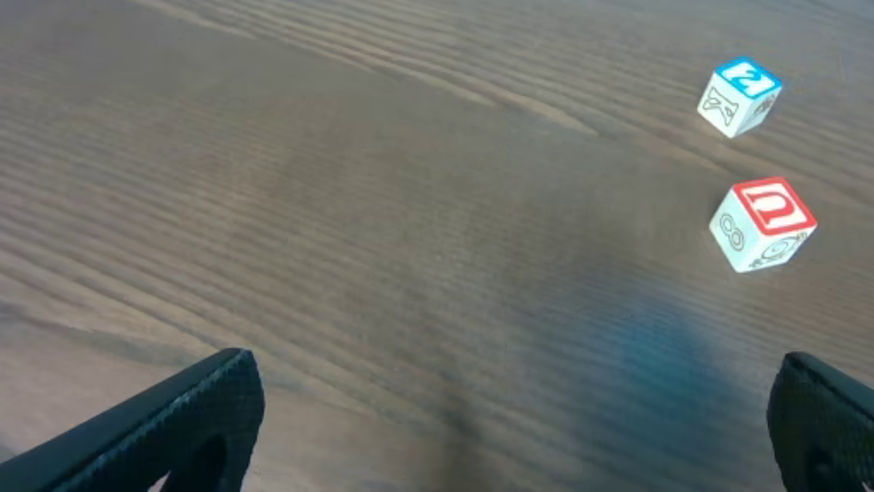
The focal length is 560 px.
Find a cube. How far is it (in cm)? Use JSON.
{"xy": [744, 88], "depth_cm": 30.7}
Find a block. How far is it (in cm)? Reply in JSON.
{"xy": [765, 223], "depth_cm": 24.5}
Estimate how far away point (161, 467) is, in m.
0.071
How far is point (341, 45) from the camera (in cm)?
34.7
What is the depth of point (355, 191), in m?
0.273
